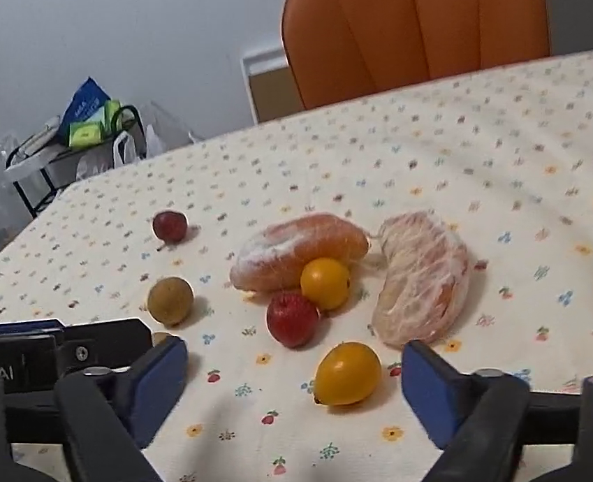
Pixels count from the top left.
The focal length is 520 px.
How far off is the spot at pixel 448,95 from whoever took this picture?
17.3 inches
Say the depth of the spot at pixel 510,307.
8.7 inches
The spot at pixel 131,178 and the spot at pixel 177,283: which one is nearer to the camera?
The spot at pixel 177,283
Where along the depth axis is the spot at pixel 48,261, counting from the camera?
16.6 inches
